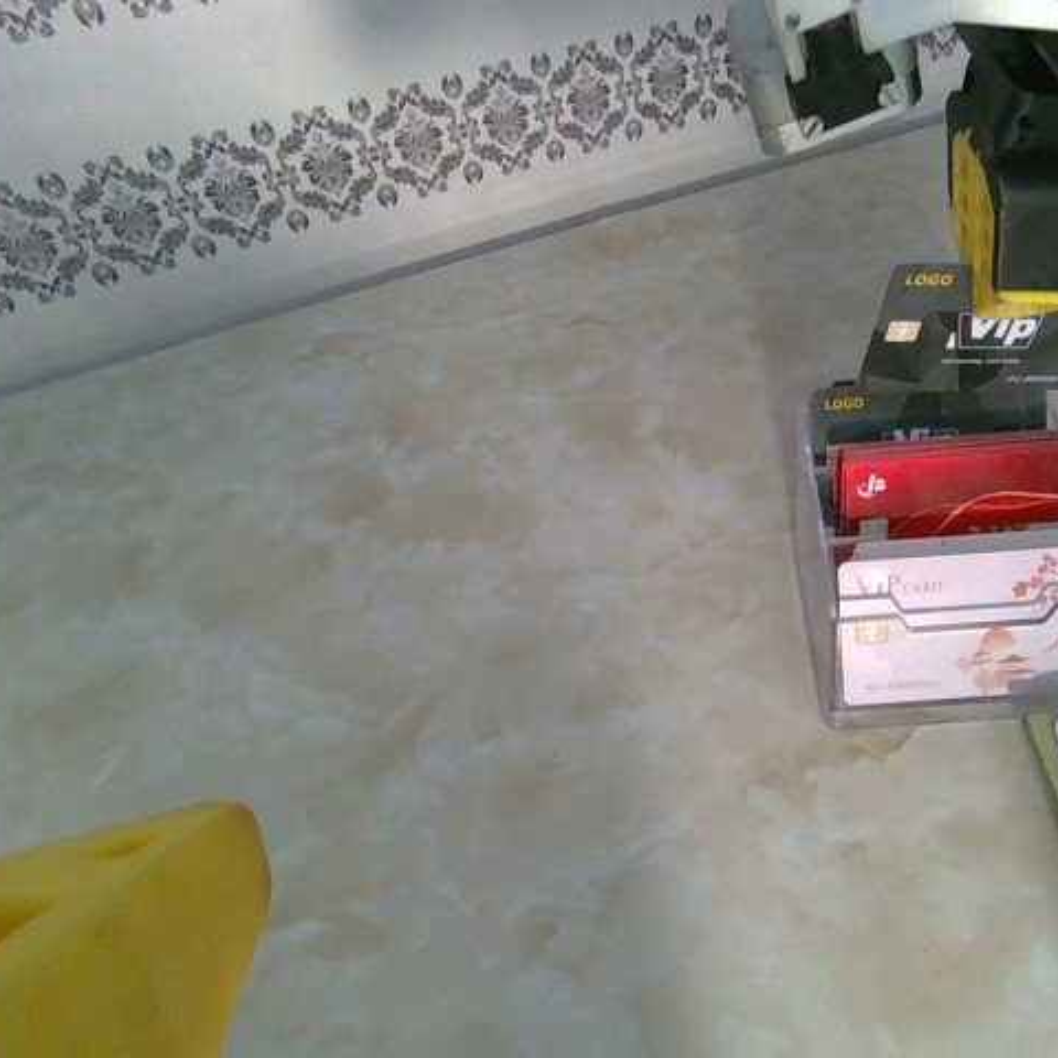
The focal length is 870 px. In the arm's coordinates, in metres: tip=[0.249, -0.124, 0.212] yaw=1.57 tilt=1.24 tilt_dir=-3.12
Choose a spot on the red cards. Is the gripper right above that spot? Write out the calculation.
Red cards: at (953, 481)
Going straight down, the gripper lands: below the image
Error right in the image ~ 0.101 m
Error up in the image ~ 0.205 m
Image right, in the arm's axes = (cos(yaw), sin(yaw)) = (cos(1.57), sin(1.57)) = (0.001, 1.000)
Image up, in the arm's axes = (-sin(yaw), cos(yaw)) = (-1.000, 0.001)
Move = error right * image right + error up * image up = 0.101 * (0.001, 1.000) + 0.205 * (-1.000, 0.001) = (-0.205, 0.101) m
New position = tip + move = (0.249, -0.124) + (-0.205, 0.101) = (0.044, -0.023) m
Length of the move = sqrt((-0.205)**2 + 0.101**2) = 0.229 m
Lined up (within 0.02 m)? 0.229 >= 0.02, so no
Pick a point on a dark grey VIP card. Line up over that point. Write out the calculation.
Dark grey VIP card: at (975, 353)
Going straight down, the gripper lands: below the image
Error right in the image ~ 0.106 m
Error up in the image ~ 0.225 m
Image right, in the arm's axes = (cos(yaw), sin(yaw)) = (cos(1.57), sin(1.57)) = (0.001, 1.000)
Image up, in the arm's axes = (-sin(yaw), cos(yaw)) = (-1.000, 0.001)
Move = error right * image right + error up * image up = 0.106 * (0.001, 1.000) + 0.225 * (-1.000, 0.001) = (-0.225, 0.106) m
New position = tip + move = (0.249, -0.124) + (-0.225, 0.106) = (0.024, -0.018) m
Length of the move = sqrt((-0.225)**2 + 0.106**2) = 0.249 m
Lined up to begin with (within 0.02 m)? 0.249 >= 0.02, so no
